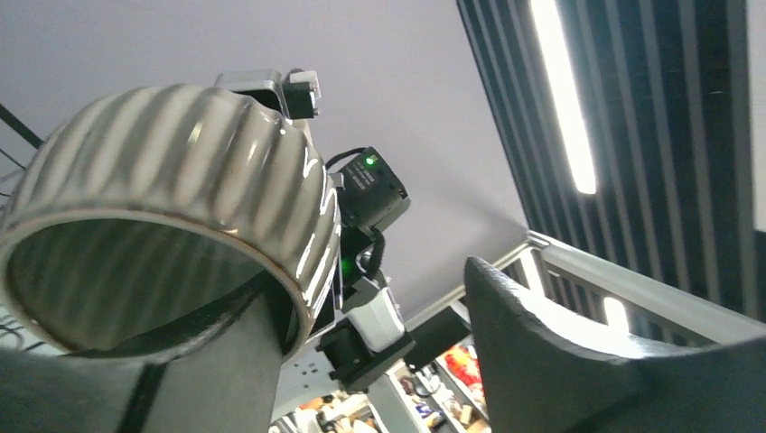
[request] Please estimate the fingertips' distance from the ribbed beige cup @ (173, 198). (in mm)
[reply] It's 79 millimetres.
